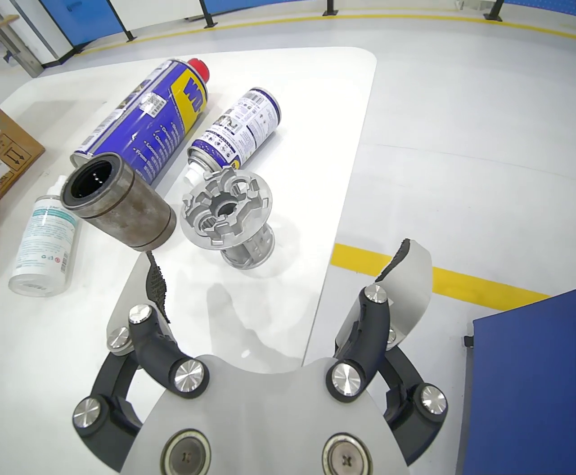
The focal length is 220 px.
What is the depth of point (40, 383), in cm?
16.3
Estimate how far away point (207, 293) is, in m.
0.168
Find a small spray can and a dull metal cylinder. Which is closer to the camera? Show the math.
Small spray can: at (238, 130), depth: about 19.0 cm
Dull metal cylinder: at (119, 207), depth: about 15.3 cm
Comparison: 15.3 < 19.0
Closer to the camera: dull metal cylinder
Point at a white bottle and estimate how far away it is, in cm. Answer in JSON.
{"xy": [43, 243], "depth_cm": 19.1}
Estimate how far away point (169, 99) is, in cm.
21.9
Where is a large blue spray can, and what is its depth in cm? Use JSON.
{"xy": [149, 127], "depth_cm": 20.4}
